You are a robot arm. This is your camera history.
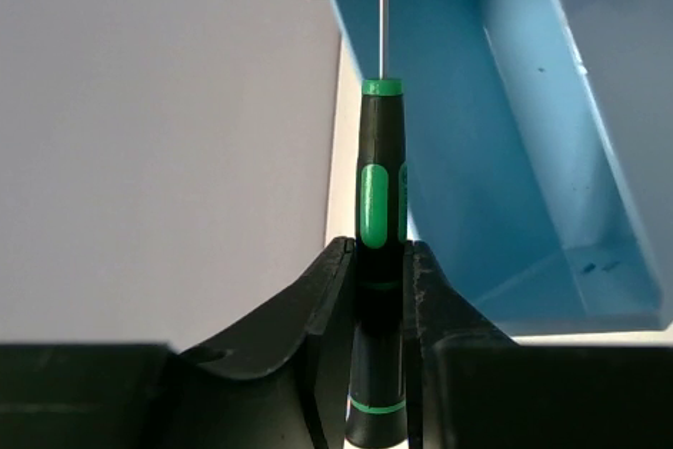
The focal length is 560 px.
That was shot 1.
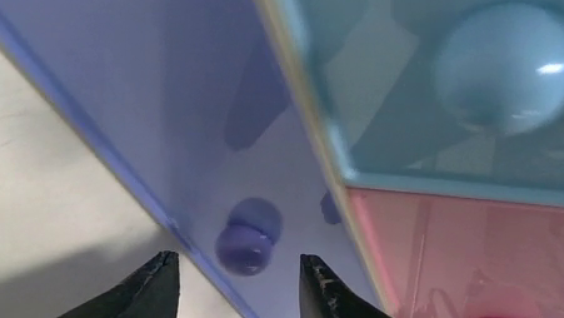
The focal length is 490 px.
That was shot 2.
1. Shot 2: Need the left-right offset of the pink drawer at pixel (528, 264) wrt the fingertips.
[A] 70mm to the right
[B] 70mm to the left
[A]
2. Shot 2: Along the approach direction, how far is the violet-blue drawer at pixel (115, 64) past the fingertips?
17mm.
